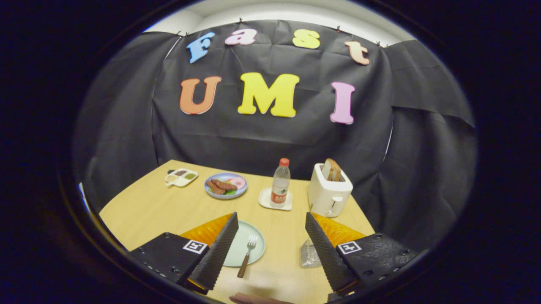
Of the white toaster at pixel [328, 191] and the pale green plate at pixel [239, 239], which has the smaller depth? Going with the pale green plate.
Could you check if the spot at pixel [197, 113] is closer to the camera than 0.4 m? No
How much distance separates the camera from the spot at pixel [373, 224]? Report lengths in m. The camera is 0.651 m from the spot at pixel [373, 224].
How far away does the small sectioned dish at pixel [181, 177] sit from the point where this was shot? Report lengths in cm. I'd estimate 58.3 cm.
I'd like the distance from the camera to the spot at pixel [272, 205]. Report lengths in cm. Maybe 49.7 cm.
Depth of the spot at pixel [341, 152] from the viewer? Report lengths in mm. Depth: 792 mm.
